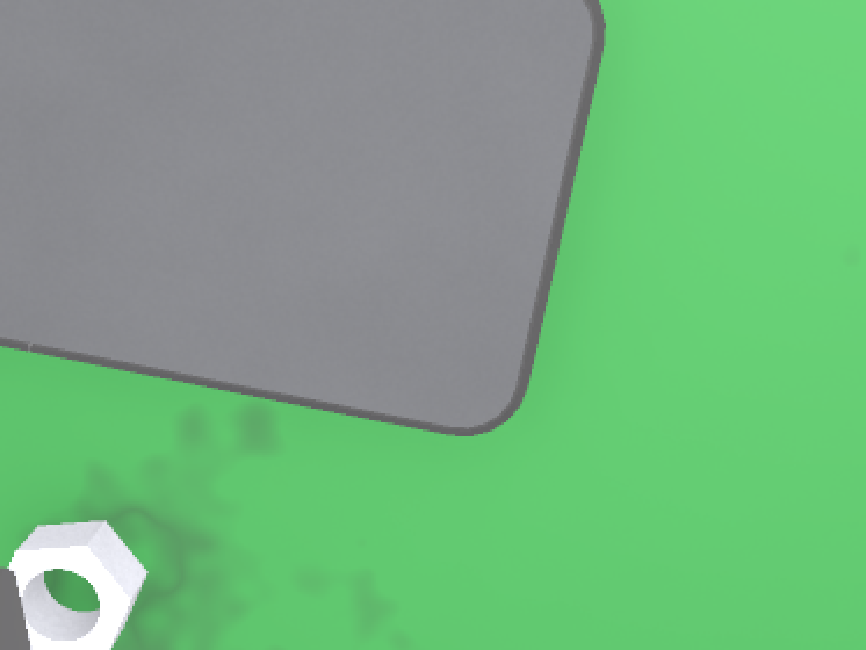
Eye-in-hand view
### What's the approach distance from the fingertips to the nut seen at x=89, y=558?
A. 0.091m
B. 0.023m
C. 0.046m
A.

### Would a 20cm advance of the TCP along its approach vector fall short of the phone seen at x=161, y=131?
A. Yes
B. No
B.

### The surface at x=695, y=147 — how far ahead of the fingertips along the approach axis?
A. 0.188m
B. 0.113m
B.

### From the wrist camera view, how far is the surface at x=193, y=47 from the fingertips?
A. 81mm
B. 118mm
B.

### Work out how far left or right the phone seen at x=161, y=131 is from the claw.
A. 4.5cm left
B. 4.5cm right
A.

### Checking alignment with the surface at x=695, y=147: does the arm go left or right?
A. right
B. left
A.

